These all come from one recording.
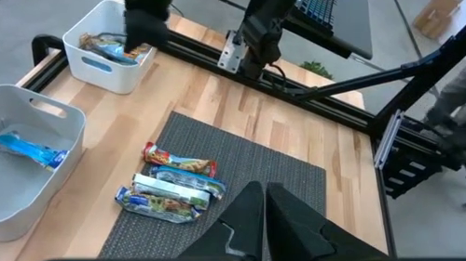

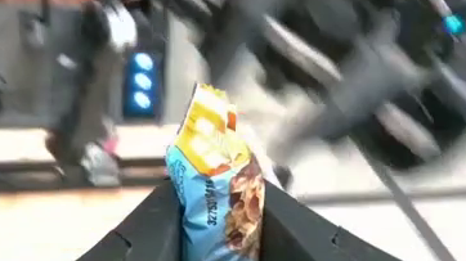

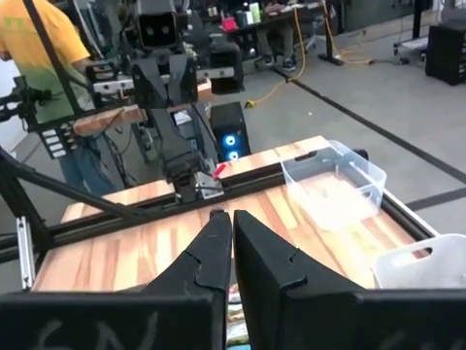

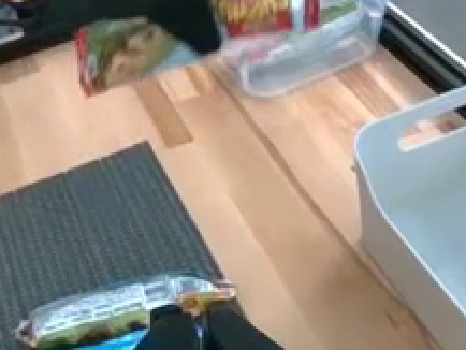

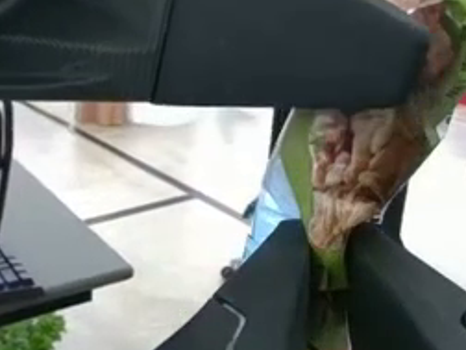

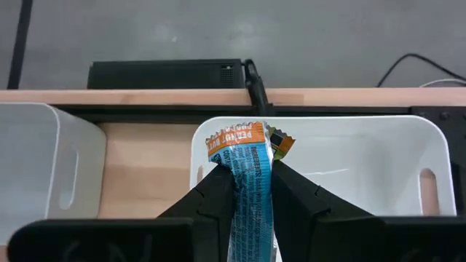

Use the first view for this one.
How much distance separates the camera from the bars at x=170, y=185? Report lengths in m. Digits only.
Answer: 0.484
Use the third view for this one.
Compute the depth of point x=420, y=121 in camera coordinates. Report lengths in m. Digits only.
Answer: 2.691
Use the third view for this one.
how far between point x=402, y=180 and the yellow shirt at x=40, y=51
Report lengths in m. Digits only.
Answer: 2.268
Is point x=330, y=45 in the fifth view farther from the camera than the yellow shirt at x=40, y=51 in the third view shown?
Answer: no
